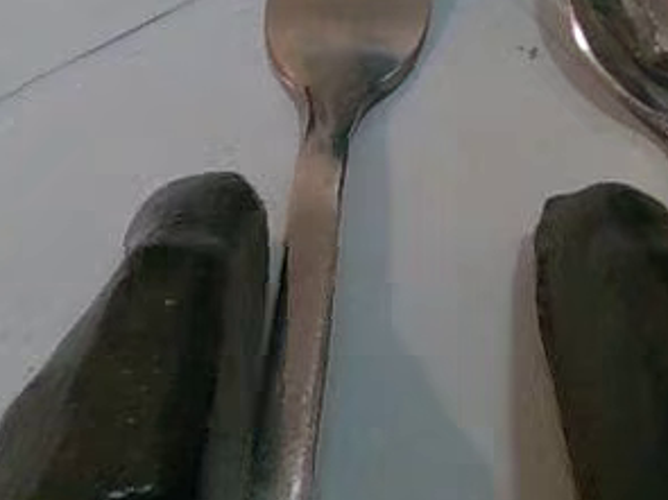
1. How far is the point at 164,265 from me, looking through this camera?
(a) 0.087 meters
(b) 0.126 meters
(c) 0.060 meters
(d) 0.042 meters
a
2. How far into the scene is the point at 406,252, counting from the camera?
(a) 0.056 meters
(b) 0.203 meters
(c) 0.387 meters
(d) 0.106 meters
d
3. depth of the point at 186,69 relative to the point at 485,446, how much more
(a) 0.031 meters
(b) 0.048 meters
a
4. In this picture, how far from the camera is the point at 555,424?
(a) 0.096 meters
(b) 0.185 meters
a
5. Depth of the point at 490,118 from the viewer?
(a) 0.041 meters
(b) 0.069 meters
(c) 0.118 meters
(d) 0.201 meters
c
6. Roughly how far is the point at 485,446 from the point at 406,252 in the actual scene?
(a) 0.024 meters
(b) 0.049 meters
a
